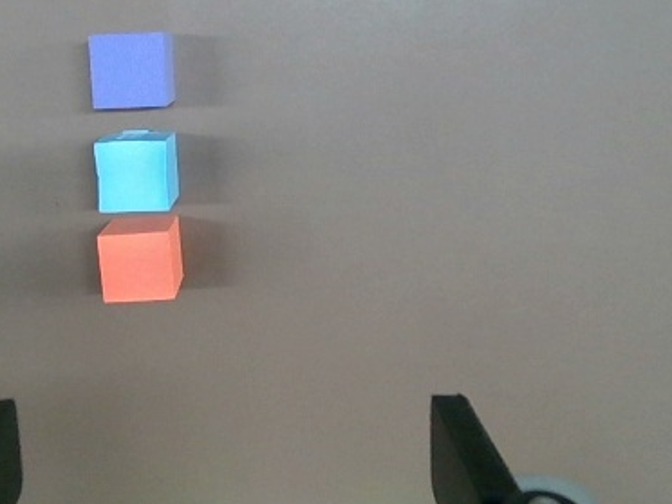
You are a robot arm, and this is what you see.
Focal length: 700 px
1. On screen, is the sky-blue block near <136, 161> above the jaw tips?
Yes.
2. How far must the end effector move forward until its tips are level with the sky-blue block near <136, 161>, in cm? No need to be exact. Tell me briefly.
42 cm forward.
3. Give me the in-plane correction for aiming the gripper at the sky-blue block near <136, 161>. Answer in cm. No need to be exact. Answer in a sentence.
Slide 10 cm to the left and 1 cm up.
